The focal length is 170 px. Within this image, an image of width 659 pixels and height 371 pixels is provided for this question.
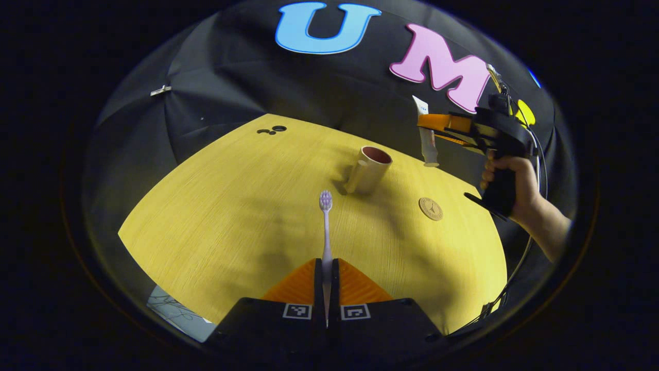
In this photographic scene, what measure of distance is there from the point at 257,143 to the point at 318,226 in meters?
0.32

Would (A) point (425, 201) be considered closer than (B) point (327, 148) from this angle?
Yes

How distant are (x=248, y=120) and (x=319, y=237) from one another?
598 millimetres

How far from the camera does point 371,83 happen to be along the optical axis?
0.40 m

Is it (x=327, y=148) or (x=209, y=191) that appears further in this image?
(x=327, y=148)

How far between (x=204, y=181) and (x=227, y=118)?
415mm

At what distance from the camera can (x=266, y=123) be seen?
53.6cm

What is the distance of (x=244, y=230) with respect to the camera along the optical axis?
234mm

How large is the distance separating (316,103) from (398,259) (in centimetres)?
57.6

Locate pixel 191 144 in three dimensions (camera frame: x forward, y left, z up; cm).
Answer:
(48.0, 56.4, 21.7)

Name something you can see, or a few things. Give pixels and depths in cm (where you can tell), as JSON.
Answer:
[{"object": "toothbrush", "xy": [326, 226]}, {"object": "coaster", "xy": [430, 208], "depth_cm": 39.9}]

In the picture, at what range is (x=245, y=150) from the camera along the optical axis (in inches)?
15.29

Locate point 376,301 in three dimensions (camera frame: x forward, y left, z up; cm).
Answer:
(7.3, -2.9, -7.5)

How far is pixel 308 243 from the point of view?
0.25 metres

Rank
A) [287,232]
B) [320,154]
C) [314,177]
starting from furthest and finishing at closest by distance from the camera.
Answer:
[320,154], [314,177], [287,232]

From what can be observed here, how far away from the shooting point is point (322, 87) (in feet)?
1.47

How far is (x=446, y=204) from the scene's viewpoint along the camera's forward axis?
0.44 meters

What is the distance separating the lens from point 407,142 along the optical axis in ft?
1.82
